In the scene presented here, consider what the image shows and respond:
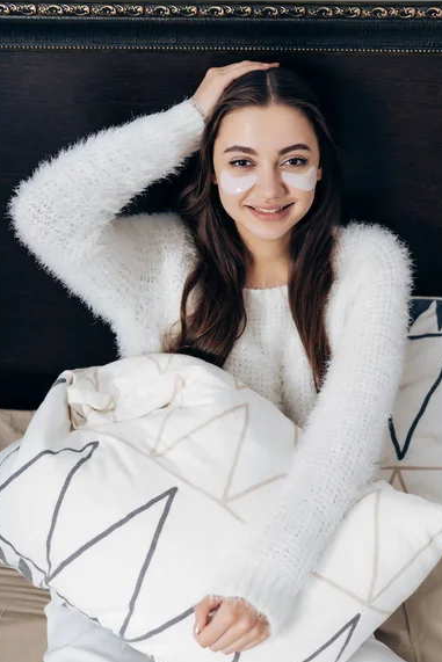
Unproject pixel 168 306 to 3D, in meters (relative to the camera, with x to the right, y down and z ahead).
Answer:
(-0.10, -0.05, 1.31)

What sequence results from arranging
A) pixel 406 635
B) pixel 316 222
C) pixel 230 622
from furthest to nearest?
pixel 316 222 → pixel 406 635 → pixel 230 622

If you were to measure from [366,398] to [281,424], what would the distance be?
0.15 m

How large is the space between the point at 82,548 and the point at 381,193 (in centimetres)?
87

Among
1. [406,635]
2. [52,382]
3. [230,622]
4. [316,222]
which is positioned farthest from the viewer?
[52,382]

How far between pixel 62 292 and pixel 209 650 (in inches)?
31.8

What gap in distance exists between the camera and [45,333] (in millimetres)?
1483

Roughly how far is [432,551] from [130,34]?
3.21 ft

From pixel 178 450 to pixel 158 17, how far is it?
0.74 m

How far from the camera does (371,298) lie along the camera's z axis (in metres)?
1.19

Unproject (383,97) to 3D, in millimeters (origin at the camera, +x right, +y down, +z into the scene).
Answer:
(302, -433, 1242)

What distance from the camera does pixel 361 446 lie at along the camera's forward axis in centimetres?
105

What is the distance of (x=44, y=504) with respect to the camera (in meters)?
0.98

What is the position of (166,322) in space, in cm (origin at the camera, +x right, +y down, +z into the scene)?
(-11, -2, 131)

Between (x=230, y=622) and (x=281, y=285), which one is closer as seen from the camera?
(x=230, y=622)

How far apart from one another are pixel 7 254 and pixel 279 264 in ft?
1.86

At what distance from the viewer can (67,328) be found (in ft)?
4.85

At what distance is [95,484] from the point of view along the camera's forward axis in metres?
0.97

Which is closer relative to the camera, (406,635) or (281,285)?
(406,635)

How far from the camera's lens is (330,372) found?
1.18 m

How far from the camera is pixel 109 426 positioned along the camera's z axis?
3.47ft

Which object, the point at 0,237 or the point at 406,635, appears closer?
the point at 406,635

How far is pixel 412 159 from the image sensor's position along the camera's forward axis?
130cm
